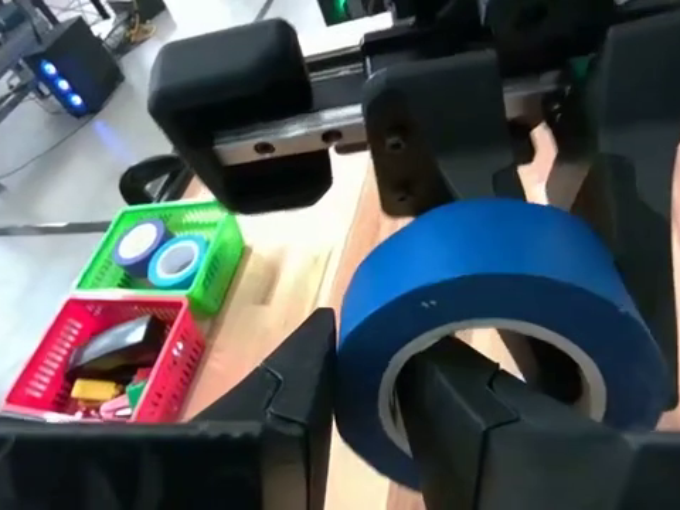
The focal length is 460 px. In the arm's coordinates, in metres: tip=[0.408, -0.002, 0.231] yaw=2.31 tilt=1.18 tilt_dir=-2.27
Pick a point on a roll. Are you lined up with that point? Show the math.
Roll: at (488, 296)
Going straight down, the gripper lands at: (364, 340)
Error right in the image ≈ 0.028 m
Error up in the image ≈ -0.014 m (as if seen from straight overhead; perspective puts the point's pixel above the landing spot)
Image right, in the arm's axes = (cos(yaw), sin(yaw)) = (cos(2.31), sin(2.31)) = (-0.674, 0.739)
Image up, in the arm's axes = (-sin(yaw), cos(yaw)) = (-0.739, -0.674)
Move = error right × image right + error up × image up = 0.028 × (-0.674, 0.739) + (-0.014) × (-0.739, -0.674) = (-0.009, 0.030) m
Target = tip + move = (0.408, -0.002) + (-0.009, 0.030) = (0.399, 0.028) m
Distance to move = √((-0.009)² + 0.030²) = 0.031 m
Lined up (within 0.02 m)? 0.031 ≥ 0.02, so no
